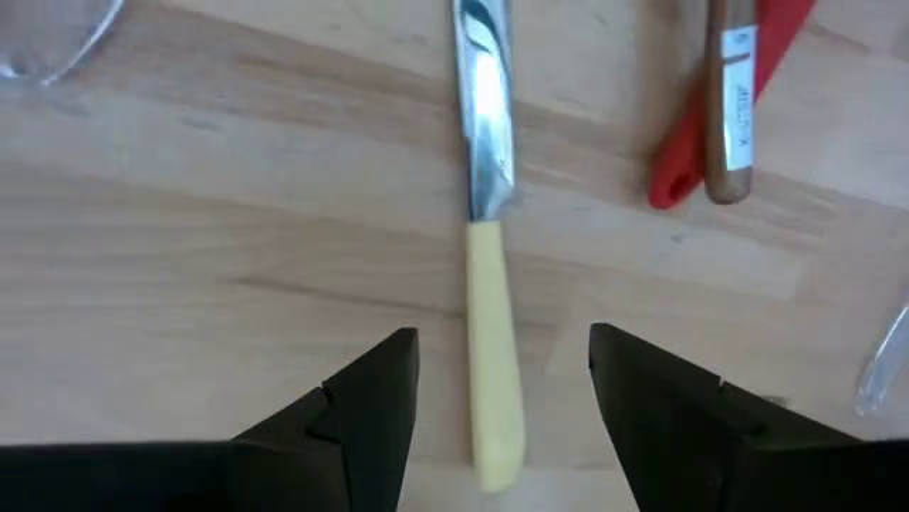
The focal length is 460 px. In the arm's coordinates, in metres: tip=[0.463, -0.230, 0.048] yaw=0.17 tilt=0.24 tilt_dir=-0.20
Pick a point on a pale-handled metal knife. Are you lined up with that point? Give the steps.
Pale-handled metal knife: at (487, 275)
Going straight down, the gripper lands at: (456, 258)
Error right in the picture ≈ 0.011 m
Error up in the picture ≈ -0.006 m
Picture right, in the arm's axes = (cos(yaw), sin(yaw)) = (cos(0.17), sin(0.17)) = (0.986, 0.169)
Picture up, in the arm's axes = (-sin(yaw), cos(yaw)) = (-0.169, 0.986)
Move = error right × picture right + error up × picture up = 0.011 × (0.986, 0.169) + (-0.006) × (-0.169, 0.986) = (0.012, -0.004) m
New position = tip + move = (0.463, -0.230) + (0.012, -0.004) = (0.475, -0.234) m
Length of the move = √(0.012² + (-0.004)²) = 0.013 m
Lined up (within 0.02 m)? 0.013 < 0.02, so yes
